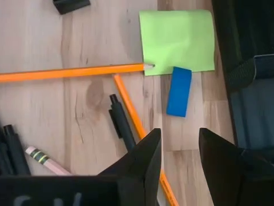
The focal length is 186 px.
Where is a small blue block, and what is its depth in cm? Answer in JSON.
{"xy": [178, 91], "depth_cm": 18.7}
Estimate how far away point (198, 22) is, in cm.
19.0
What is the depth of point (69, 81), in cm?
18.1
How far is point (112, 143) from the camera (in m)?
0.180
